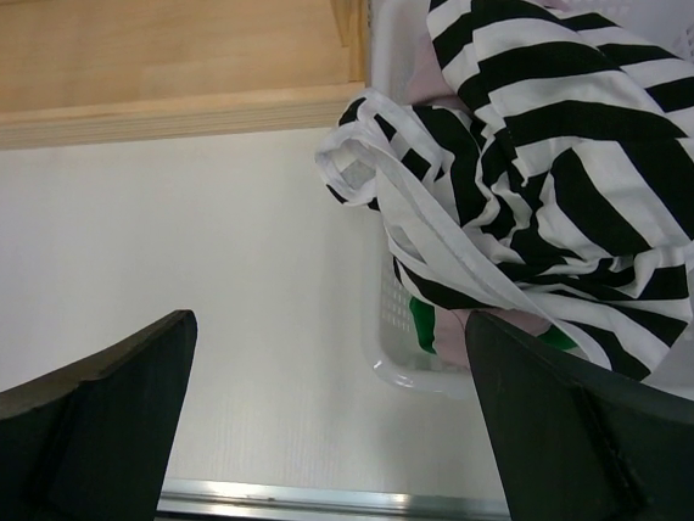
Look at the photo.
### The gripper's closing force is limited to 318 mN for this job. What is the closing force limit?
The closing force limit is 318 mN.

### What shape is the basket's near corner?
The basket's near corner is rounded.

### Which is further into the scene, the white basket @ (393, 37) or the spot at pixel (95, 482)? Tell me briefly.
Looks like the white basket @ (393, 37).

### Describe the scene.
A gripper's two dark fingers reach over a pale work surface. On the right, a plastic basket holds a crumpled black-and-white striped cloth on top of pink and green fabric. A light wooden frame or tray sits at the upper left.

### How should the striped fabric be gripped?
Pinch a loose fold gently.

